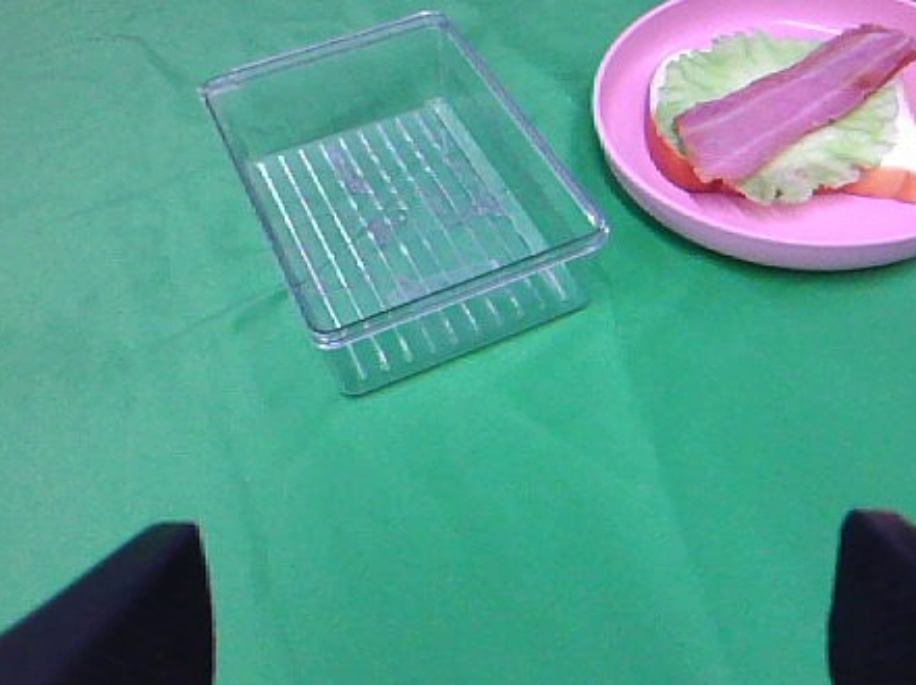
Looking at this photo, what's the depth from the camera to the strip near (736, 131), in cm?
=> Approx. 49.7 cm.
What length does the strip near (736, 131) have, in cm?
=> Approx. 13.0 cm.
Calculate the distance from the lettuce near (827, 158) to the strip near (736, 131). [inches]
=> Approx. 1.8 in.
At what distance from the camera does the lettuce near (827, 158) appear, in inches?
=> Approx. 19.4 in.
